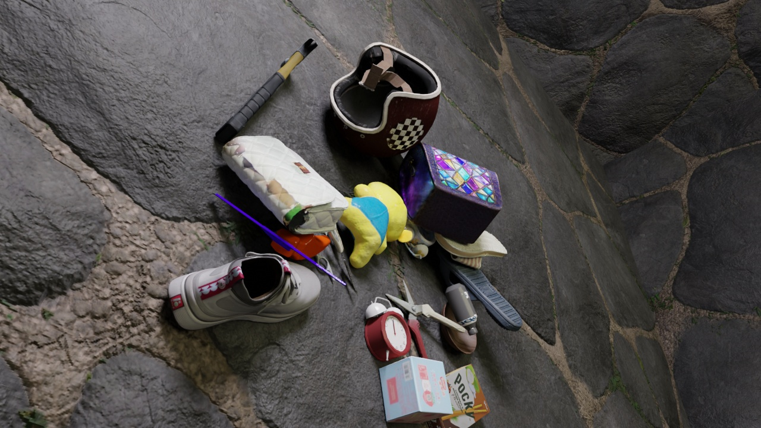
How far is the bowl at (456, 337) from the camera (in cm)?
118.4
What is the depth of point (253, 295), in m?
0.713
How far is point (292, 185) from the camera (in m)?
0.834
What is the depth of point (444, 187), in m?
1.165
